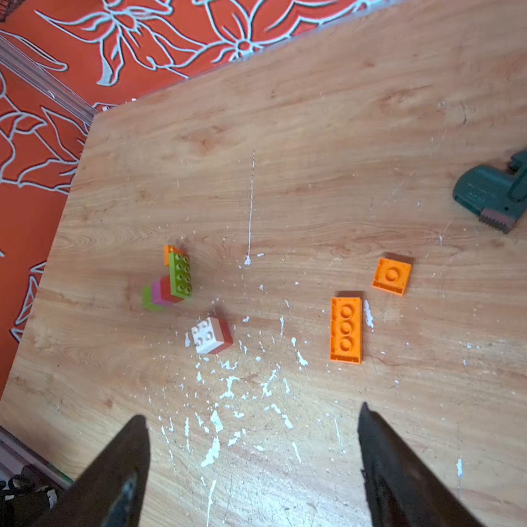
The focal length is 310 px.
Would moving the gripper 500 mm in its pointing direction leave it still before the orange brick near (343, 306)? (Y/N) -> N
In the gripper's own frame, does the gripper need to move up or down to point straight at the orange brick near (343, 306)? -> down
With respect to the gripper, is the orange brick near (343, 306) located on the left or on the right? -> right
